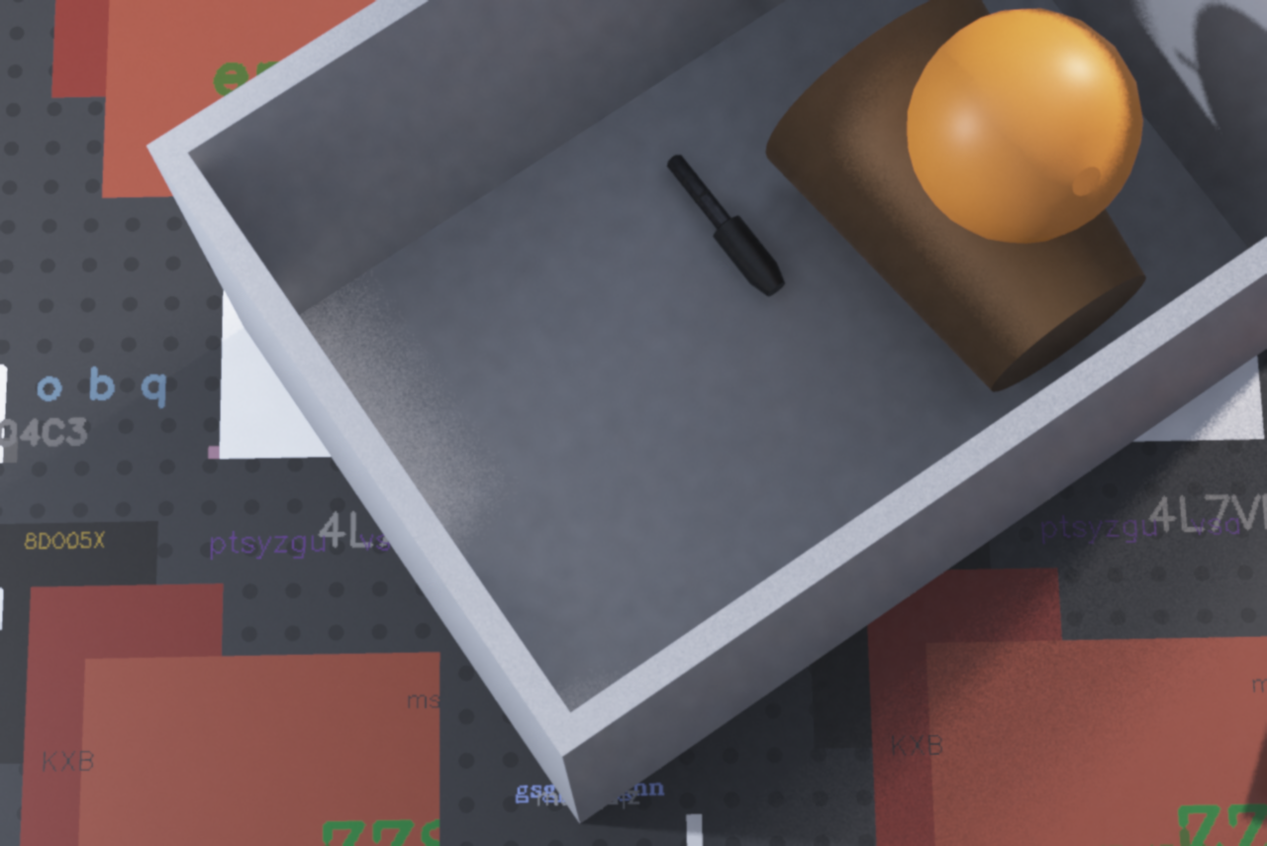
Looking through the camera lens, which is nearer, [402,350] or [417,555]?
[417,555]

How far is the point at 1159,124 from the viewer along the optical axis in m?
0.858

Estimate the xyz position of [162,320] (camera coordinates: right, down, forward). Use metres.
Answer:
(-0.158, -0.034, 0.853)

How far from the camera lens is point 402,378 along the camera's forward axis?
84.4 cm

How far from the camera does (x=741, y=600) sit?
0.655m

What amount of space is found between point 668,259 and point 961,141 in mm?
159

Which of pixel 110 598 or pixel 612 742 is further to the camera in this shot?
pixel 110 598

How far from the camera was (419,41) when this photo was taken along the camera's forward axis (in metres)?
0.717

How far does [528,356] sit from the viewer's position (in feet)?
2.774

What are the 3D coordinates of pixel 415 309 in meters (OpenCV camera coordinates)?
(-0.073, -0.038, 0.850)

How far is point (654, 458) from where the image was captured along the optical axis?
0.836 meters

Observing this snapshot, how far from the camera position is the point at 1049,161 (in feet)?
2.347

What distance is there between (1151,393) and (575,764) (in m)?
0.212

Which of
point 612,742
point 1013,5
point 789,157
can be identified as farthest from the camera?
point 1013,5

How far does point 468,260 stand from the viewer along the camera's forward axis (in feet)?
2.802

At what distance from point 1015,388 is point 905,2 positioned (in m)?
0.142

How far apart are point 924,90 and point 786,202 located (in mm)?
131
